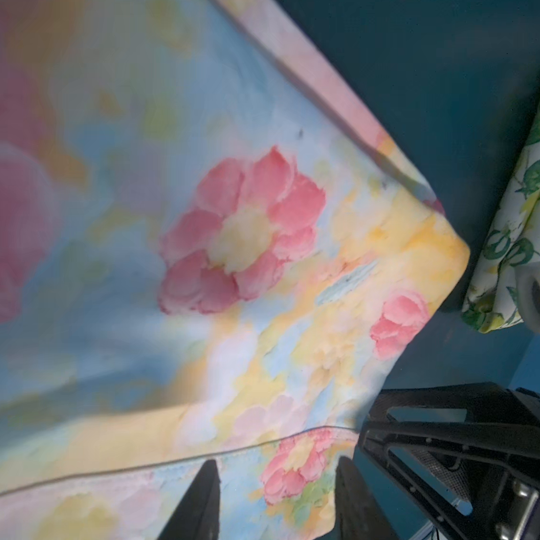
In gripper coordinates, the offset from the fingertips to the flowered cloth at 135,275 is 4cm to the left, 5cm up and 2cm forward.
